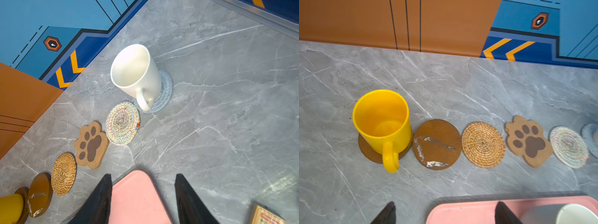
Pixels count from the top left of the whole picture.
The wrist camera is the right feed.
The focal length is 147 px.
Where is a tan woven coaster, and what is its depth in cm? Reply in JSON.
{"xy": [483, 145], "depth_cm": 34.4}
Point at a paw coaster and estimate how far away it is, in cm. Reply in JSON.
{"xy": [528, 141], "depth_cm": 36.5}
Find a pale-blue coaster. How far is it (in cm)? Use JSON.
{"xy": [590, 137], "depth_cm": 40.1}
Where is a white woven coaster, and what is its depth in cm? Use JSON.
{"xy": [569, 147], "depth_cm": 37.7}
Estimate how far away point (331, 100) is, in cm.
34.0
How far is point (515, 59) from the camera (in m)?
0.528
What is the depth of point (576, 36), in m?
0.469
